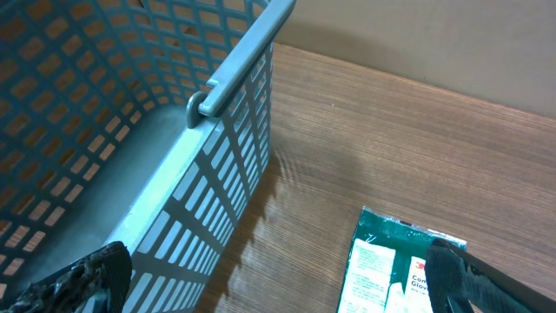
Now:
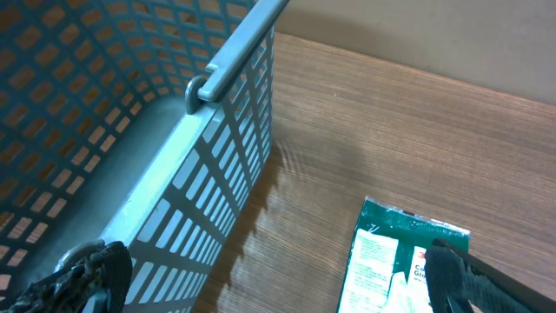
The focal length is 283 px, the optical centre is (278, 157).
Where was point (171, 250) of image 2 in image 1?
[170, 261]
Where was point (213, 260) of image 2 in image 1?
[211, 270]
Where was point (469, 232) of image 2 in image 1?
[466, 242]
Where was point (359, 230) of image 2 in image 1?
[356, 240]
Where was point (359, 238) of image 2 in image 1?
[356, 248]
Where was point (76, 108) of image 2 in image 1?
[77, 117]
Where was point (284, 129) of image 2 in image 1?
[282, 138]
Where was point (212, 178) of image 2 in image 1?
[211, 189]
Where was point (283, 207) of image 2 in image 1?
[281, 216]
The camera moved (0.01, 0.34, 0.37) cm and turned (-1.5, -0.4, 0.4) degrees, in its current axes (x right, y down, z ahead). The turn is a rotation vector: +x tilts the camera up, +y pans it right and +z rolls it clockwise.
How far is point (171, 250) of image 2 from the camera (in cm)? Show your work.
In image 1: (170, 261)
Lens distortion: small
With the camera's turn undone = (170, 261) rotated by (1.5, 0.4, -0.4) degrees = (174, 253)
Disparity in x = 174 - 171 = 3 px, too small to triangulate
Estimated depth ~ 18.9 cm
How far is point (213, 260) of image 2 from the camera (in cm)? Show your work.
In image 1: (211, 270)
Lens distortion: small
With the camera's turn undone = (211, 270) rotated by (1.5, 0.4, -0.4) degrees = (214, 262)
Disparity in y = 262 - 260 = 2 px, too small to triangulate
Estimated depth ~ 34.0 cm
